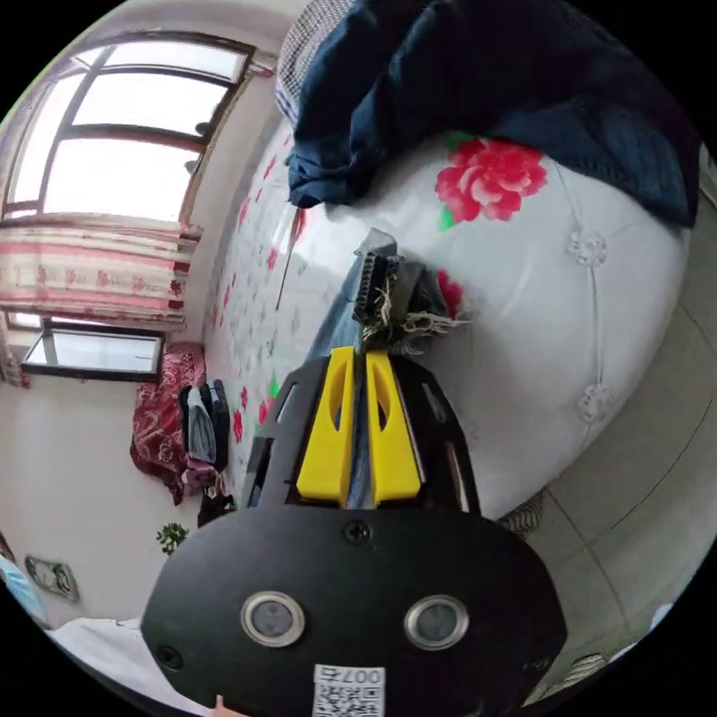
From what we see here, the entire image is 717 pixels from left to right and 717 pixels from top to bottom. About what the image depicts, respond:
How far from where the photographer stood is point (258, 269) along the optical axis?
28.92 inches

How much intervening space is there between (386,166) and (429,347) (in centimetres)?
30.0

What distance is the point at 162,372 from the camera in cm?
158.3

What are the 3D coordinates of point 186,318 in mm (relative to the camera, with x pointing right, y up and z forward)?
(-1570, 360, 1728)

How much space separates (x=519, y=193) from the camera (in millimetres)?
155

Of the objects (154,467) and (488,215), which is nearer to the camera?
(488,215)

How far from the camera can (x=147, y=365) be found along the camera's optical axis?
1.550 m

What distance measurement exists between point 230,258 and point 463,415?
157.3cm

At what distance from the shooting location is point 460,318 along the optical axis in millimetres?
209

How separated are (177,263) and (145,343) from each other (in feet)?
3.199

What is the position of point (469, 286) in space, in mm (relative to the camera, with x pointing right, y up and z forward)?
(108, 69, 203)

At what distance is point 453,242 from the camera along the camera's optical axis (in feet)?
0.703

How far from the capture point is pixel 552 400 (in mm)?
144

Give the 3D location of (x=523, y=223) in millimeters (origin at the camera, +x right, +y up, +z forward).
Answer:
(152, 121, 157)

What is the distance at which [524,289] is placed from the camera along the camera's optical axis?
6.43 inches

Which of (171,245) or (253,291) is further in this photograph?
(171,245)

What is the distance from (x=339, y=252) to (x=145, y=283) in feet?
6.518

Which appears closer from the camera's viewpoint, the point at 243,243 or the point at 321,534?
the point at 321,534

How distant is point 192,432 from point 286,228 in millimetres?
984

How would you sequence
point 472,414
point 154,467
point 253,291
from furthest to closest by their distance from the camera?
1. point 154,467
2. point 253,291
3. point 472,414

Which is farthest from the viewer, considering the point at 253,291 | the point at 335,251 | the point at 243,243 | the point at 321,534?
the point at 243,243

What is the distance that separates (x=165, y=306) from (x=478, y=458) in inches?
88.81

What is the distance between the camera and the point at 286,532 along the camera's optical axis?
0.044 meters
